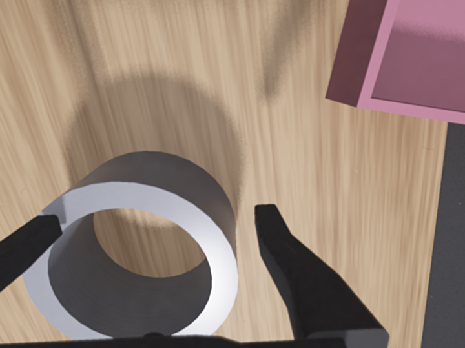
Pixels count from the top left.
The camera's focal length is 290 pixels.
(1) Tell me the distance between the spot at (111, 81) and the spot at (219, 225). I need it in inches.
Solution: 3.7
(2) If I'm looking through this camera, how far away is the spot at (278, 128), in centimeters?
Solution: 16.0
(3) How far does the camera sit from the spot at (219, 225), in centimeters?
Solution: 12.9
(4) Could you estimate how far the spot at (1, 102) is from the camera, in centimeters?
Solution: 15.3
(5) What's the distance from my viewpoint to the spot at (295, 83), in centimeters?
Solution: 15.2
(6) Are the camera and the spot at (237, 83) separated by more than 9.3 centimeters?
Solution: yes
